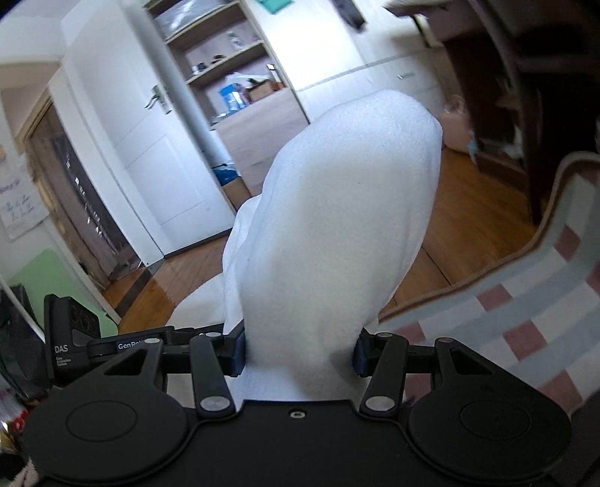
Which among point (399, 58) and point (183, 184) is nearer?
point (399, 58)

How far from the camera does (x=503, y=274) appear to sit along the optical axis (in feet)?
1.674

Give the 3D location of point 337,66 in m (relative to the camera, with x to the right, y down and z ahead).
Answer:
(0.204, -0.966, 1.128)

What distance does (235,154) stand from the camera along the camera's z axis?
1.388 metres

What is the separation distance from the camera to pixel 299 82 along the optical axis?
1185 millimetres

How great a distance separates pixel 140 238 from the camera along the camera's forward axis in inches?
73.74

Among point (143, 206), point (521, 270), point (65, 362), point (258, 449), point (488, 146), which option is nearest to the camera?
point (258, 449)

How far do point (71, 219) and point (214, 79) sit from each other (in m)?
1.967

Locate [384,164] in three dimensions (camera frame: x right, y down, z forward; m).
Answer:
(0.034, -0.037, 0.099)

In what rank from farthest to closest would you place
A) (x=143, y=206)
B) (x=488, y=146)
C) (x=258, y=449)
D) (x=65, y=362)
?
(x=143, y=206), (x=488, y=146), (x=65, y=362), (x=258, y=449)

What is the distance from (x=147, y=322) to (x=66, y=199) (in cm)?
197.7

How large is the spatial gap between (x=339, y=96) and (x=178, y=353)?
1.440 m

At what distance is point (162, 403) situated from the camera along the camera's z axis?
0.054m

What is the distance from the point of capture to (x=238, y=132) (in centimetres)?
132.6

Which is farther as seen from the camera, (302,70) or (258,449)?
(302,70)

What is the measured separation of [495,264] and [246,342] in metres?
0.665

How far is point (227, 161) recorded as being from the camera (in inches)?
63.81

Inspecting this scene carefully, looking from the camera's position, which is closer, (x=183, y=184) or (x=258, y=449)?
(x=258, y=449)

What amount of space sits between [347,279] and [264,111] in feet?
4.603

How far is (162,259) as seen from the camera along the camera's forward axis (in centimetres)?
192.6

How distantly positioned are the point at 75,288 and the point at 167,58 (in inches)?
55.63

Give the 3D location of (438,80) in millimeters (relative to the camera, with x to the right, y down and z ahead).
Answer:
(752, -959, 1109)

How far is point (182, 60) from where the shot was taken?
1245mm
